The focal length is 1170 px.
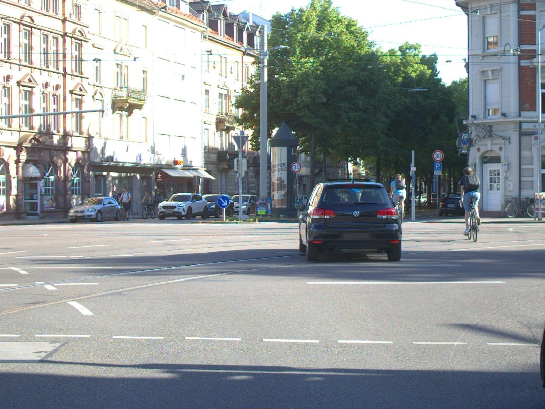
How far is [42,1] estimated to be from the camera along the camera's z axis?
69225 mm

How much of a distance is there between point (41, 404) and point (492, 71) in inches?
2106

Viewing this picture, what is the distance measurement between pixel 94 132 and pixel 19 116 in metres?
9.16

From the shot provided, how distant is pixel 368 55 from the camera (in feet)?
229

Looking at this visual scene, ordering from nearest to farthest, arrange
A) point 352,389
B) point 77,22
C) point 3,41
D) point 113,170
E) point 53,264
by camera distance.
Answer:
point 352,389
point 53,264
point 3,41
point 77,22
point 113,170

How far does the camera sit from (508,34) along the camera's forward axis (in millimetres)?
58465

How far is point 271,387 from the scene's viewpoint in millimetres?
8531

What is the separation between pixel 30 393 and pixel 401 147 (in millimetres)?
72141

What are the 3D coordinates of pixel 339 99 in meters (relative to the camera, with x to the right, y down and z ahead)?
(4.03, -6.30, 70.40)

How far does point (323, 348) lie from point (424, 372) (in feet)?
5.01

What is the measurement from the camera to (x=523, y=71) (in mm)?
57634

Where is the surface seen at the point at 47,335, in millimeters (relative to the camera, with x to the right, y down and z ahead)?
(-2092, 1212, 10832)

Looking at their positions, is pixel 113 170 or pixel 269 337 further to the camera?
pixel 113 170

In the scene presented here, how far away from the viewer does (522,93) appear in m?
57.7

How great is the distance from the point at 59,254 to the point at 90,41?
176 ft

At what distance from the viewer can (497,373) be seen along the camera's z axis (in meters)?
9.44

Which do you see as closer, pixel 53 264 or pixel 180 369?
pixel 180 369

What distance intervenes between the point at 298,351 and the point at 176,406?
2624mm

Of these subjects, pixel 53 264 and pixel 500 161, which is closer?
pixel 53 264

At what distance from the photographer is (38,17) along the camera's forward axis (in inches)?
2702

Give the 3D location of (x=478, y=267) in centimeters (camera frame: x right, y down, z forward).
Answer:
(352, 107, 2000)

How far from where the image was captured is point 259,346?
10.6 meters

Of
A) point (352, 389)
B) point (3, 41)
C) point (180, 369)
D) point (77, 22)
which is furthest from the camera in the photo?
point (77, 22)
